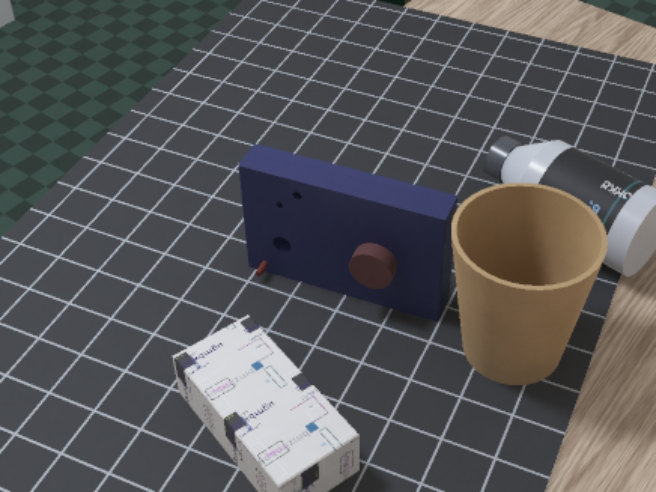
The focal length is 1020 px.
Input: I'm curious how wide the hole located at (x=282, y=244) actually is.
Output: 1.2 centimeters.
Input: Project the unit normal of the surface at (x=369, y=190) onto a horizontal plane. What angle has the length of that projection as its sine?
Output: 1 deg.
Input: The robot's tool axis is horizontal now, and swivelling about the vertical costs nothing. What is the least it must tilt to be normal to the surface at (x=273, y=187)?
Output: 0 deg.
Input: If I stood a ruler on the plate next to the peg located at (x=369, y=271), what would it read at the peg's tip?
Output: 1.0 centimeters.
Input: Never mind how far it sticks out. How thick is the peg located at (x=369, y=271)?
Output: 2.7 centimeters.
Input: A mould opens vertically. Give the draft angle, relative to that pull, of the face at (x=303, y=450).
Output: 90 deg.
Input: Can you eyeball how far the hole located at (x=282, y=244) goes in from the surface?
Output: 0.6 centimeters.
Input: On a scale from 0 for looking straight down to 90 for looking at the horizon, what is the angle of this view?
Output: 46 deg.
